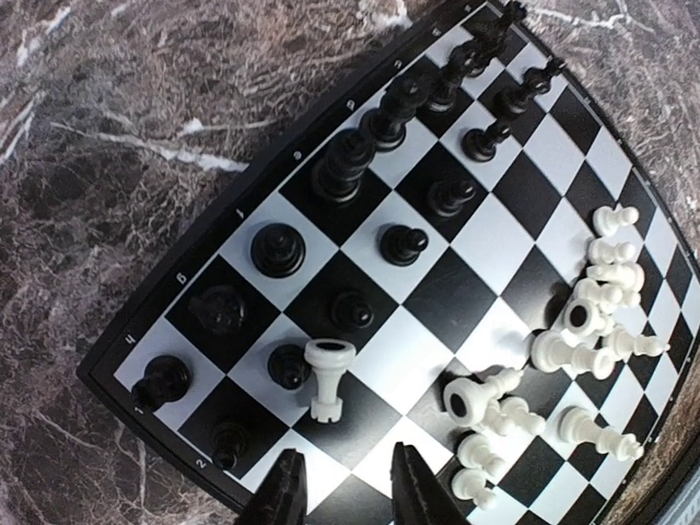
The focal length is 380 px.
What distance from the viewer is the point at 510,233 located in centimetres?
15.2

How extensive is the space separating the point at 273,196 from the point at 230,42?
3.50 inches

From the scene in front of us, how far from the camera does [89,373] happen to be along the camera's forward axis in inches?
4.77

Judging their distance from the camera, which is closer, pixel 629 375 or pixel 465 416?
pixel 465 416

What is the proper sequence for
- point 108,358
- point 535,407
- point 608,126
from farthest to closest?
1. point 608,126
2. point 535,407
3. point 108,358

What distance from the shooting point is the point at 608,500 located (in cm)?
15.7

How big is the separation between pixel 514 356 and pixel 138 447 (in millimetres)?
172

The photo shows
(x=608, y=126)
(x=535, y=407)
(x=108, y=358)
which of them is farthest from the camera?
(x=608, y=126)

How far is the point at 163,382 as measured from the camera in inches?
4.28

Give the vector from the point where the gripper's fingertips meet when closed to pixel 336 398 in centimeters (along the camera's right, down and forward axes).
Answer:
(-0.4, -0.5, 3.9)

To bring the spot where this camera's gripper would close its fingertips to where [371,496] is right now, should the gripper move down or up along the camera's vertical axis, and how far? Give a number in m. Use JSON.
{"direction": "down", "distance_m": 0.042}

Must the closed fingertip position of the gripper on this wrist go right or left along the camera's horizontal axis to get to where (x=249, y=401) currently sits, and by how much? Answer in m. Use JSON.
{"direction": "left", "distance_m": 0.036}

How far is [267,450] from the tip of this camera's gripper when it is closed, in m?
0.052

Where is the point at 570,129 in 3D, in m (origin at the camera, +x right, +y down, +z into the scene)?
(0.121, -0.071, 0.164)

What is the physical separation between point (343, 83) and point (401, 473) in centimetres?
14.1

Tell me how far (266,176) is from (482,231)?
9.1 centimetres

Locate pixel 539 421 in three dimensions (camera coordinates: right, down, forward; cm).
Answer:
(7.8, 6.2, 12.5)

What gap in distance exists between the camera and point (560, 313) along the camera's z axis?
15.5 centimetres

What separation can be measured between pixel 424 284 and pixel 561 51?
190 mm

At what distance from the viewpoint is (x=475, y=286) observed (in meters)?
0.148

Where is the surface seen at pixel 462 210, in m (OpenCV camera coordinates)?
(0.050, -0.022, 0.149)

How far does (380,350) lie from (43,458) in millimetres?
174

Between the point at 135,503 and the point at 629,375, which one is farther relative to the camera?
the point at 629,375

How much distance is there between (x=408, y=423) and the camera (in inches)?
5.51

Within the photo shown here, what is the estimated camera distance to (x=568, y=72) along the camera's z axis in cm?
16.8

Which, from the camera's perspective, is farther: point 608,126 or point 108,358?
point 608,126

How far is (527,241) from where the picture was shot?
15.4 cm
